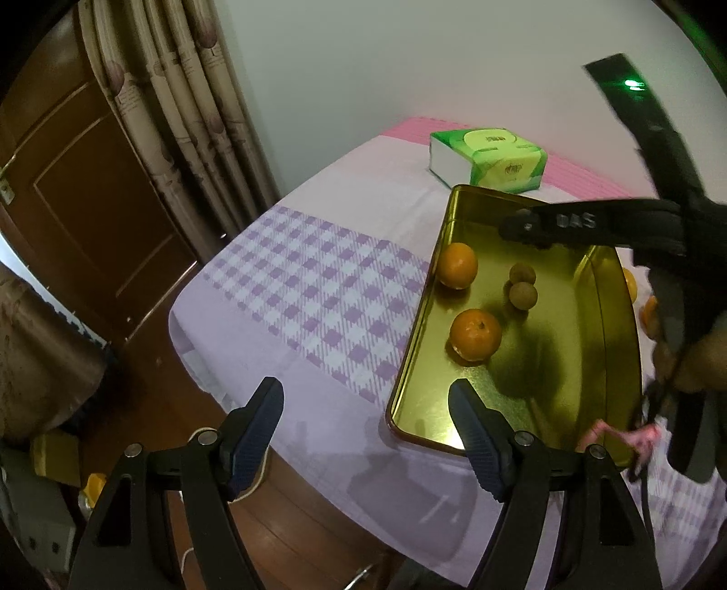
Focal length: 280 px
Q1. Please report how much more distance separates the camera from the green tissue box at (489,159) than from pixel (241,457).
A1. 190 millimetres

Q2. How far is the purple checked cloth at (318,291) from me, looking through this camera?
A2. 257 millimetres

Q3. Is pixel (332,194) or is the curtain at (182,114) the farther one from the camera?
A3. the curtain at (182,114)

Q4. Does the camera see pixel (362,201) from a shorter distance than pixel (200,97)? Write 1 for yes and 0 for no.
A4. 1

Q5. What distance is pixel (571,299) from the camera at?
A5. 214 millimetres

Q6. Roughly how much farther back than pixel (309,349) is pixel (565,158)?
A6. 144 millimetres

